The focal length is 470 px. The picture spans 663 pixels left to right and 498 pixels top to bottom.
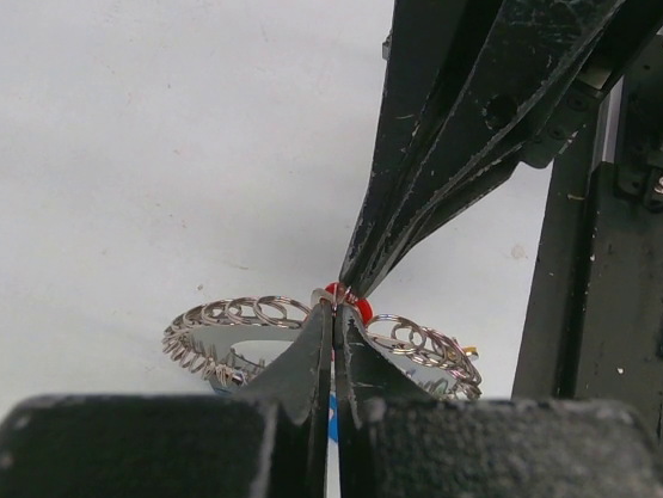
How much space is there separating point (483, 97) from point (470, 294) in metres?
0.27

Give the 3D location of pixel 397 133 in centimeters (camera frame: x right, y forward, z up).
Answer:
(1.9, 13.7, 3.4)

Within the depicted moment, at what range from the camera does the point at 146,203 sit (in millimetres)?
400

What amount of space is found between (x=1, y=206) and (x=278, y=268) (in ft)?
0.81

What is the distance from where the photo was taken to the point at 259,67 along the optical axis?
1.522 feet

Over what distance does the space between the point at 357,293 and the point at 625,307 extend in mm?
292

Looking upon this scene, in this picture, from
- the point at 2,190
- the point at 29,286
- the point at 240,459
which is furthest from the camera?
the point at 2,190

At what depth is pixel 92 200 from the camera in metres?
0.40

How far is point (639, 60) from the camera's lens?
44.6cm

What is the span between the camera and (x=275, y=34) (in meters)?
0.48

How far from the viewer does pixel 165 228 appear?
15.35 inches

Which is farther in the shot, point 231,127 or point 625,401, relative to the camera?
point 231,127

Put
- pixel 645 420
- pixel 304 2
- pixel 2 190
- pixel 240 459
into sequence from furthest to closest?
pixel 304 2, pixel 2 190, pixel 645 420, pixel 240 459

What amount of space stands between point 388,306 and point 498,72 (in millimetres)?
261

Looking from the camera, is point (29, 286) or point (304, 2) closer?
point (29, 286)

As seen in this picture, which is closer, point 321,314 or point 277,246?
point 321,314

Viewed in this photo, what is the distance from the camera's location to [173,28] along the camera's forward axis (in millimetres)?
488

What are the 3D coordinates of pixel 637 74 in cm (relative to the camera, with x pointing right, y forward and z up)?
(29.0, 43.8, 16.5)

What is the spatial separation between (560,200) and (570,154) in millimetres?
53

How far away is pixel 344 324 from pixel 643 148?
1.342 feet

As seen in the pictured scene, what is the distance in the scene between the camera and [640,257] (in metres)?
0.37

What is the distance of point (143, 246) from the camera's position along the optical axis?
0.38 meters

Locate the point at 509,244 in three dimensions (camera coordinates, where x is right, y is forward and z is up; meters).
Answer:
(0.147, 0.383, 0.004)
